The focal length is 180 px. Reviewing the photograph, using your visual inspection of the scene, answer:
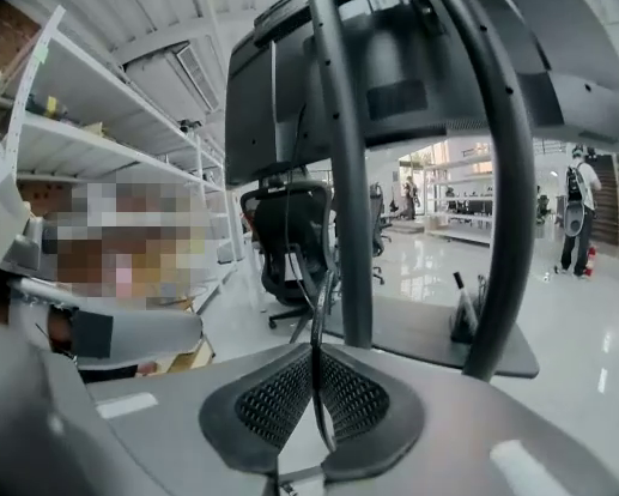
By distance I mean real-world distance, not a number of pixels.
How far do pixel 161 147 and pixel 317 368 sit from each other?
2512 millimetres

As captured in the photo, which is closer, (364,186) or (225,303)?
(364,186)

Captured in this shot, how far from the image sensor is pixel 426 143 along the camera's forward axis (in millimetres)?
264

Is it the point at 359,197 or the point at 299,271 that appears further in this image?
the point at 299,271

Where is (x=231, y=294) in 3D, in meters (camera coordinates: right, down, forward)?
(-0.979, 0.574, 2.148)

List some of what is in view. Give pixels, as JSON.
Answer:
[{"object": "person", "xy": [582, 195]}, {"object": "cable", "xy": [317, 301]}]

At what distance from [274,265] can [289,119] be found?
84.1 cm

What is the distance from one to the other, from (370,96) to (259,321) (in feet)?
5.307

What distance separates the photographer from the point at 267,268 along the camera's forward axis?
112.0cm

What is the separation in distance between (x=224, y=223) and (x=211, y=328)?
1912 millimetres

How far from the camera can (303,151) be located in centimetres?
37.1

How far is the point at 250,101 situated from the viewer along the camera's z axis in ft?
1.487

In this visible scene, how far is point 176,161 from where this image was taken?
6.726 ft

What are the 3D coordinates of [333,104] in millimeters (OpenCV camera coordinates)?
(30, -193, 206)

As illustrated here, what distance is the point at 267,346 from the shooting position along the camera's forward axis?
45.45 inches

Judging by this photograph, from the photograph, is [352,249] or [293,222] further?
[293,222]

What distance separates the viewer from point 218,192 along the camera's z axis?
2.780 metres

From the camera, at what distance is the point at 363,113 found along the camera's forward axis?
0.263 metres
